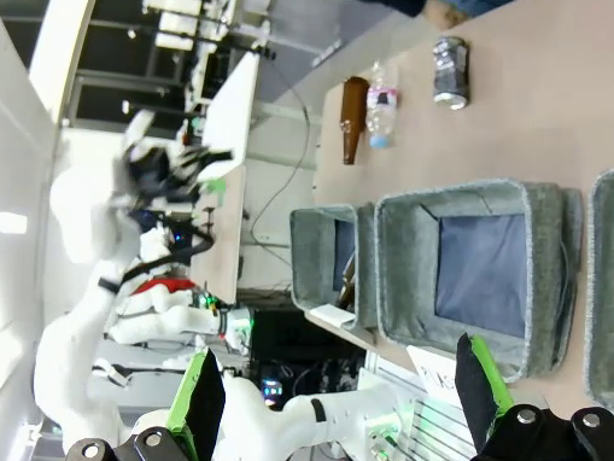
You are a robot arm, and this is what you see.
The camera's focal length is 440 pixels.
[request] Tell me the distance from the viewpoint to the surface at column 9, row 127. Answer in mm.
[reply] 3273 mm, roughly.
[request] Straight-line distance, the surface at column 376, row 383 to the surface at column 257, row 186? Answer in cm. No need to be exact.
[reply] Somewhere around 130 cm.
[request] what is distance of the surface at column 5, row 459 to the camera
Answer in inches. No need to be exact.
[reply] About 107 in.
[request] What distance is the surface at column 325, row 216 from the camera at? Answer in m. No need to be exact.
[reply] 0.99 m.
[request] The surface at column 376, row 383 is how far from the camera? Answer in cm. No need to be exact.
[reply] Roughly 100 cm from the viewpoint.
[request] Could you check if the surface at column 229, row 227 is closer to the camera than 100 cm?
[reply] no
